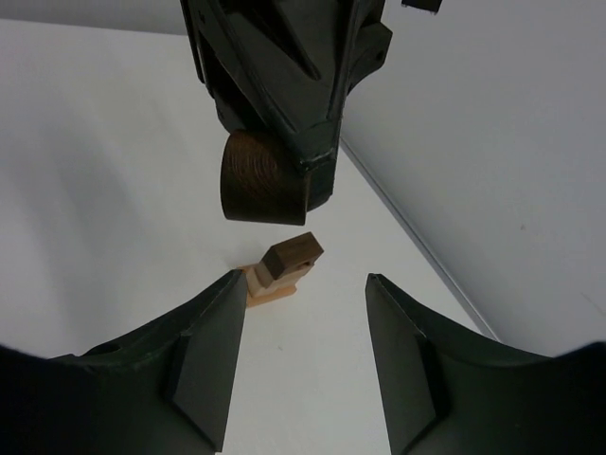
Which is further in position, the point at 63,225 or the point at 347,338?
the point at 347,338

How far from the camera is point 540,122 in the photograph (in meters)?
0.542

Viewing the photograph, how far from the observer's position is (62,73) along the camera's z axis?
533 millimetres

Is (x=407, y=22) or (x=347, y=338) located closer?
(x=347, y=338)

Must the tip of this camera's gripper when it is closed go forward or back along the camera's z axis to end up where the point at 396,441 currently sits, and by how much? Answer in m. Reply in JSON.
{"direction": "back", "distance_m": 0.044}

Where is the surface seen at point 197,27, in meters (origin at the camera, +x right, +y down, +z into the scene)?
(-0.045, -0.083, 0.149)

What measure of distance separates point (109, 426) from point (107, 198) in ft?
1.507

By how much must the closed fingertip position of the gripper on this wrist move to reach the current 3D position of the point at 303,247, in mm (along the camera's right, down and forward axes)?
(-4, -4, 265)

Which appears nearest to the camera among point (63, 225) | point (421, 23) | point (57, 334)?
point (57, 334)

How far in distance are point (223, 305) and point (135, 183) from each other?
1.400ft

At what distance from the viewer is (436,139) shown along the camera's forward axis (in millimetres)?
661

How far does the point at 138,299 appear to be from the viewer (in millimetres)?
403

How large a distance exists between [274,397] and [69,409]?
39.4 centimetres

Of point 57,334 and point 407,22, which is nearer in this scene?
point 57,334

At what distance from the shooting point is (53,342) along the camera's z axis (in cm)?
34.6

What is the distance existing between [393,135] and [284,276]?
0.428 metres

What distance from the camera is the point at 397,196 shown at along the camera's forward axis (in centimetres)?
74.7

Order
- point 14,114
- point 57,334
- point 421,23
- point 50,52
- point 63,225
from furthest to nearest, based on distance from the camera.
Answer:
point 421,23 > point 50,52 > point 14,114 > point 63,225 > point 57,334

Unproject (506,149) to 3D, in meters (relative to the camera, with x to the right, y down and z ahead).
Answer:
(0.310, -0.131, 0.584)

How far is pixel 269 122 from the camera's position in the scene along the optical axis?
0.128 m

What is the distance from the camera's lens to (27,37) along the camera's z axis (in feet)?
1.781

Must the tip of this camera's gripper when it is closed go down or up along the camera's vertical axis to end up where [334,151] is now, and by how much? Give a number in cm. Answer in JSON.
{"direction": "up", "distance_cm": 4.8}

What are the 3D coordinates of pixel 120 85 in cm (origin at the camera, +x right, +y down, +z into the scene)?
(-29.4, -22.7, 57.3)

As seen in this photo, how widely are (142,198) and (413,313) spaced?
452mm

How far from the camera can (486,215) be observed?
0.632m

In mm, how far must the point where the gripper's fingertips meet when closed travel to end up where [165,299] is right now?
316

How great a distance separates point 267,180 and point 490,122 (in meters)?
0.576
